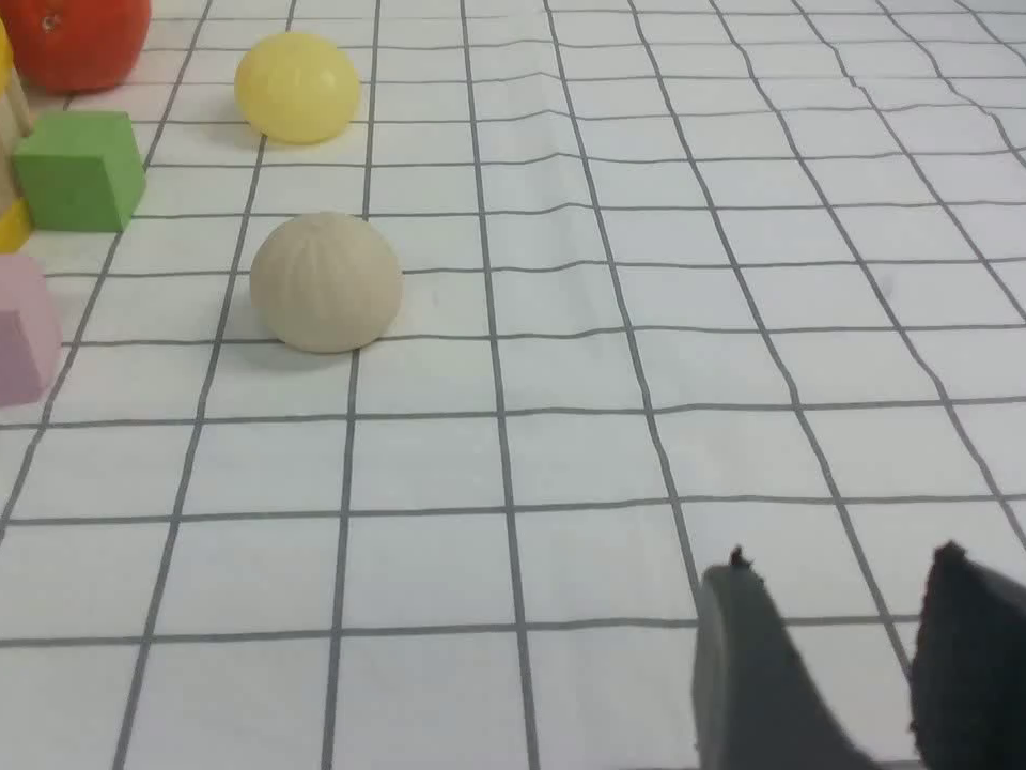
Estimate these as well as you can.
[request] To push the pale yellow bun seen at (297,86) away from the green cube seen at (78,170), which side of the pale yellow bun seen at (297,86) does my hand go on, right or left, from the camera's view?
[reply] left
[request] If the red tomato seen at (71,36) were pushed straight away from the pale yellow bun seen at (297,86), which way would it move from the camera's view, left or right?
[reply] left
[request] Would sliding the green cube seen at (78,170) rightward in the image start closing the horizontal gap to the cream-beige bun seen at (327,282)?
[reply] yes
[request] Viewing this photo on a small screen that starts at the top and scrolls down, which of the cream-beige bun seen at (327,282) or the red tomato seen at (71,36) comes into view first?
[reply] the red tomato
